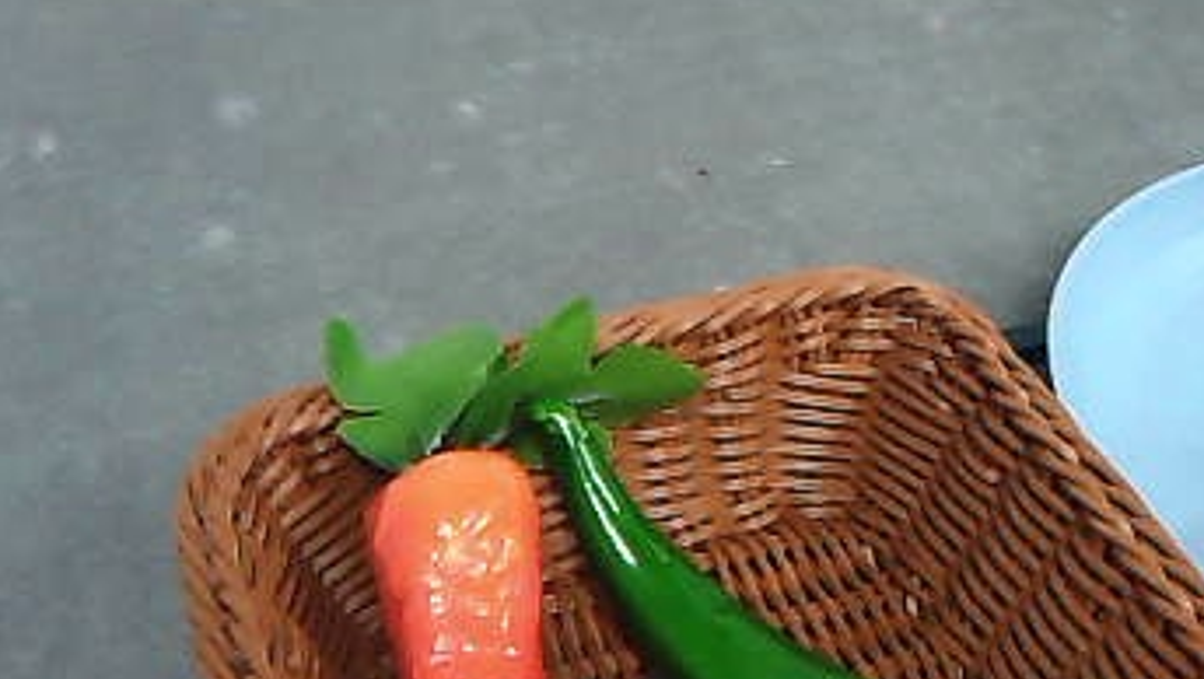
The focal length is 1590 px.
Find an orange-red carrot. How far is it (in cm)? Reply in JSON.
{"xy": [453, 533], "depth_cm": 33.3}
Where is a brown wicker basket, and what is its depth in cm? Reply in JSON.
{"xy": [873, 467], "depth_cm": 40.7}
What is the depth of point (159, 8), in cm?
62.2
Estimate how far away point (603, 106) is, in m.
0.57
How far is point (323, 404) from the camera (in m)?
0.37
